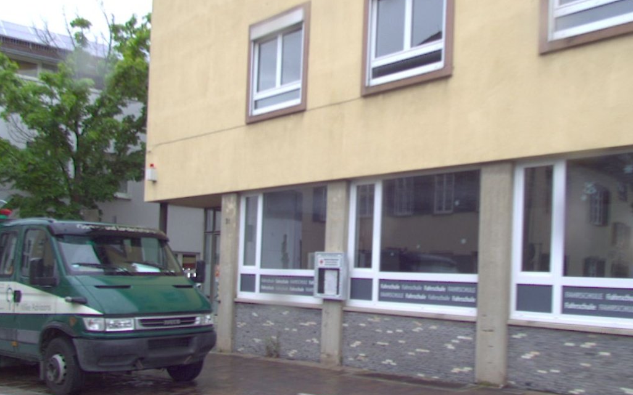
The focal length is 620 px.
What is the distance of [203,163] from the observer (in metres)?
13.4

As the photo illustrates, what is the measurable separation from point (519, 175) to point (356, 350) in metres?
3.79

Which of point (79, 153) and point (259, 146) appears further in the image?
point (79, 153)

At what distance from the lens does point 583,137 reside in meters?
7.42

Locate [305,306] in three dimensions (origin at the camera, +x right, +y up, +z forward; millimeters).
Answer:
(-186, -1879, 10793)

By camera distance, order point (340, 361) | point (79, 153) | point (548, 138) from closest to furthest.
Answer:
point (548, 138) → point (340, 361) → point (79, 153)

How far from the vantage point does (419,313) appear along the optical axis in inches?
355

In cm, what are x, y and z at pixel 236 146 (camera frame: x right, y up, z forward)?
(-158, 96, 1260)

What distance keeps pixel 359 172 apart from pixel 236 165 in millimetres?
3431

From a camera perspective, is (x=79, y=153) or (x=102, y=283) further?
(x=79, y=153)

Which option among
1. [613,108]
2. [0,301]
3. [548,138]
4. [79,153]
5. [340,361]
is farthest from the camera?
[79,153]

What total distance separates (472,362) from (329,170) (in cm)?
400

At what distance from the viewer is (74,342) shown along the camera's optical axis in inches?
283

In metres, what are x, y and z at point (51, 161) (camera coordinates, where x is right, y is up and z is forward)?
(-8.02, 1.02, 19.27)

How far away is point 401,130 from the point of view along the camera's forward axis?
957 centimetres

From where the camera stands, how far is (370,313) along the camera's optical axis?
32.0 feet

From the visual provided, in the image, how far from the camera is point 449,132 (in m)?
8.86

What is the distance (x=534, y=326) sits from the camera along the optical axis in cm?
770

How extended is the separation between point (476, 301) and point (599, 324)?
5.70ft

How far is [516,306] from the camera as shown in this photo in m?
8.03

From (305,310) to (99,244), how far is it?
3.62 metres

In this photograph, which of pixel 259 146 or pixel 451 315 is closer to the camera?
pixel 451 315

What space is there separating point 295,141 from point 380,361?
165 inches
